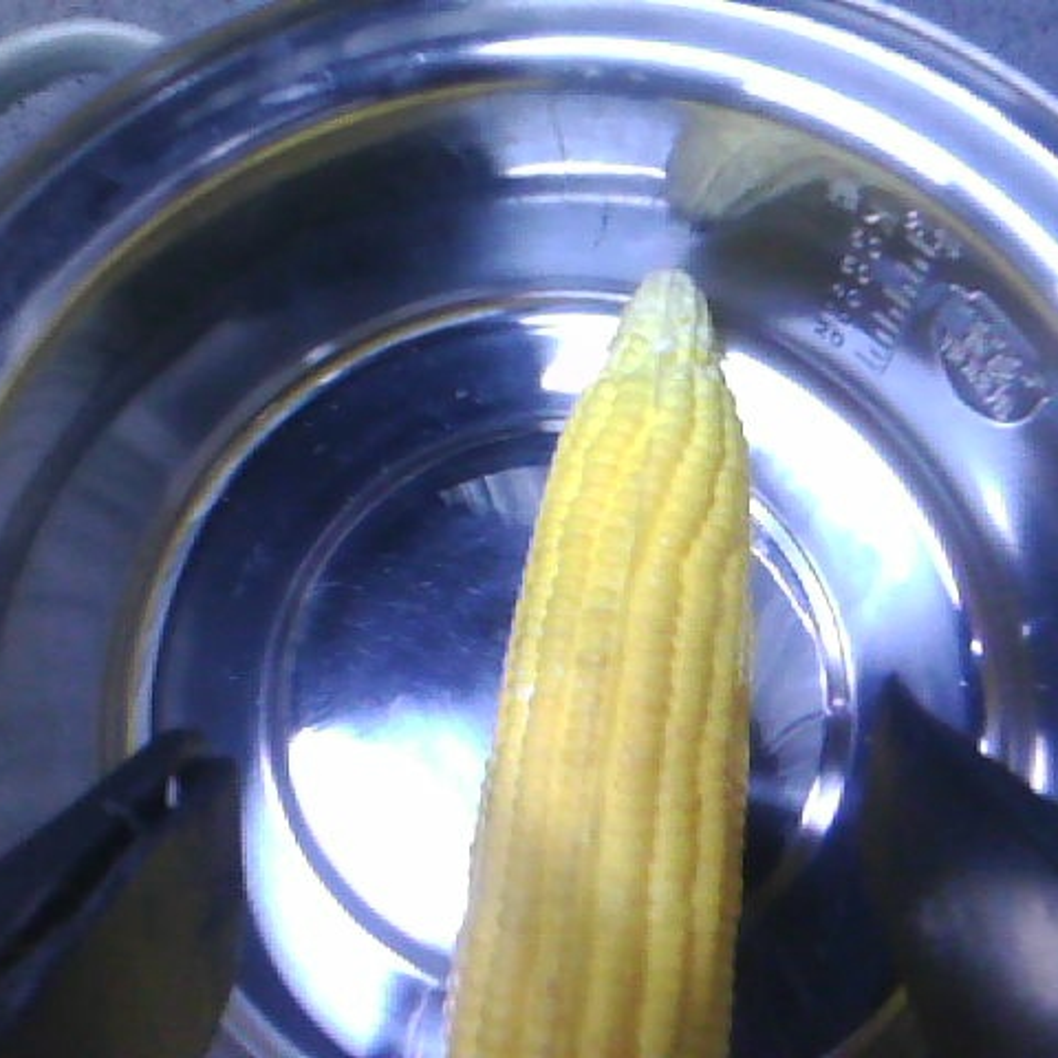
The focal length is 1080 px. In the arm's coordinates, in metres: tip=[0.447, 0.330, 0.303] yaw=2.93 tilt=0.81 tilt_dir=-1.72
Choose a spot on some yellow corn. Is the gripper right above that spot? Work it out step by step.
Yellow corn: pixel (596, 953)
Going straight down, the gripper lands at: (565, 842)
Error right in the picture ≈ 0.003 m
Error up in the picture ≈ -0.014 m
Picture right, in the arm's axes = (cos(yaw), sin(yaw)) = (cos(2.93), sin(2.93)) = (-0.978, 0.210)
Picture up, in the arm's axes = (-sin(yaw), cos(yaw)) = (-0.210, -0.978)
Move = error right × picture right + error up × picture up = 0.003 × (-0.978, 0.210) + (-0.014) × (-0.210, -0.978) = (0.000, 0.014) m
Goal = tip + move = (0.447, 0.330) + (0.000, 0.014) = (0.447, 0.344) m
Distance to move = √(0.000² + 0.014²) = 0.014 m
Lined up (within 0.02 m)? 0.014 < 0.02, so yes
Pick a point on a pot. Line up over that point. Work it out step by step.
Pot: pixel (192, 424)
Going straight down, the gripper lands at: (565, 842)
Error right in the picture ≈ -0.078 m
Error up in the picture ≈ 0.094 m
Picture right, in the arm's axes = (cos(yaw), sin(yaw)) = (cos(2.93), sin(2.93)) = (-0.978, 0.210)
Picture up, in the arm's axes = (-sin(yaw), cos(yaw)) = (-0.210, -0.978)
Move = error right × picture right + error up × picture up = -0.078 × (-0.978, 0.210) + 0.094 × (-0.210, -0.978) = (0.057, -0.108) m
Goal = tip + move = (0.447, 0.330) + (0.057, -0.108) = (0.504, 0.222) m
Distance to move = √(0.057² + (-0.108)²) = 0.122 m
Lined up already (within 0.02 m)? 0.122 ≥ 0.02, so no
